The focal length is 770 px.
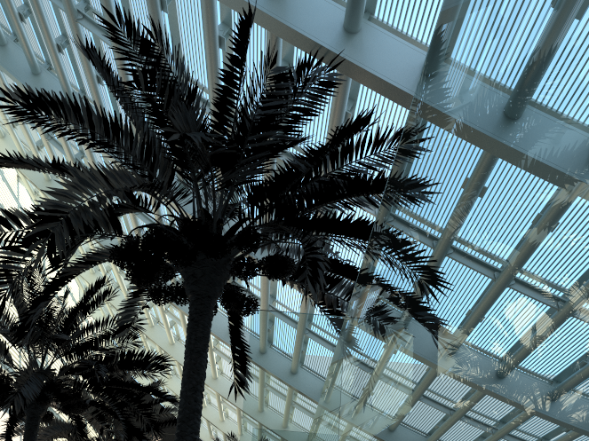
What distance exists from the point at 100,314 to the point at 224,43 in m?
24.1

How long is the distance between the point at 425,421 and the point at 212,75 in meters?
9.67

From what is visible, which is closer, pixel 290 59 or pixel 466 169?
pixel 466 169

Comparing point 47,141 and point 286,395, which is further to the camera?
point 47,141

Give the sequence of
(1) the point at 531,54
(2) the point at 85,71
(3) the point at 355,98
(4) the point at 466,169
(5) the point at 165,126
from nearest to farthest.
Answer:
1. (1) the point at 531,54
2. (4) the point at 466,169
3. (5) the point at 165,126
4. (3) the point at 355,98
5. (2) the point at 85,71

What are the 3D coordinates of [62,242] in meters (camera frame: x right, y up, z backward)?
(-1.85, -0.18, -6.23)

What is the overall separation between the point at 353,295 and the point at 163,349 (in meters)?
22.8

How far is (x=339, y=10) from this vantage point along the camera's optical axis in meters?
8.85

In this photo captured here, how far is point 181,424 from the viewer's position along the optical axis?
7.16 meters

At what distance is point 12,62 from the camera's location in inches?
626

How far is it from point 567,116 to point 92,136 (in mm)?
6539

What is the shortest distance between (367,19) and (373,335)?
6526 mm

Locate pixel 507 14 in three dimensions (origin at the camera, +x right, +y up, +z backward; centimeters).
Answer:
(38, 35, -149)

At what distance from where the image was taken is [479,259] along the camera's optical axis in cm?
145

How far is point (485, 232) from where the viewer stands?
1.44 metres

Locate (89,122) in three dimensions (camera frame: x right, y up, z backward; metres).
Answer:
(-1.80, 0.83, -7.08)

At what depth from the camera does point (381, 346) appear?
2.63 metres

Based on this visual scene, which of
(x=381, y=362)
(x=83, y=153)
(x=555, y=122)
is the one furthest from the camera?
(x=83, y=153)

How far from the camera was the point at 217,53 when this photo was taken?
10.7 m

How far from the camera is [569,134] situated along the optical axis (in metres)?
1.07

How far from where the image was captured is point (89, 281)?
26882mm

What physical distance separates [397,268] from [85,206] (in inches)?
177

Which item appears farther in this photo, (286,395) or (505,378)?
(286,395)
